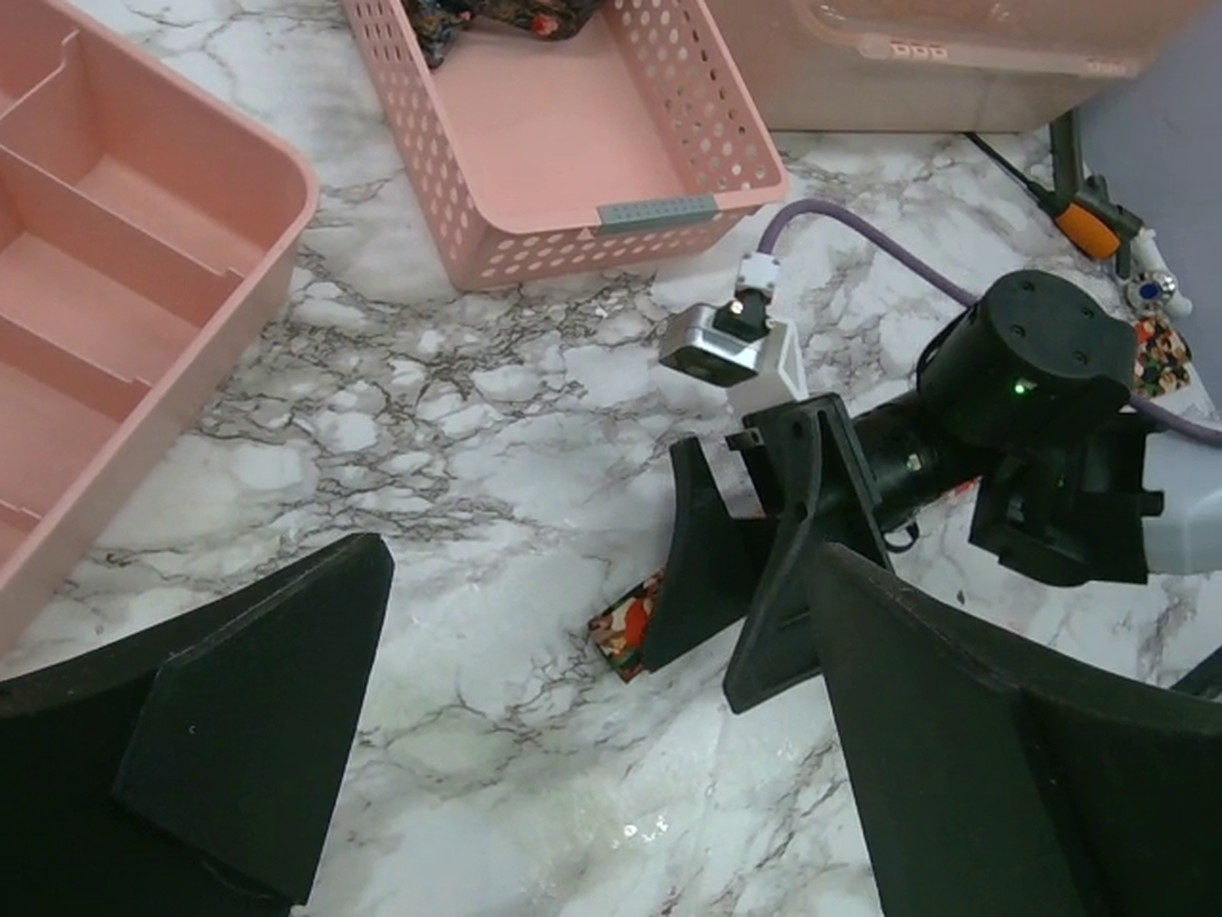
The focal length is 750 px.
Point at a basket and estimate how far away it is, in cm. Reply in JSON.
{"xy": [604, 148], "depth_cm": 51.2}
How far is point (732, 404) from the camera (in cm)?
38.5
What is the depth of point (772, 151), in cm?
46.0
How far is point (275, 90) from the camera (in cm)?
42.7
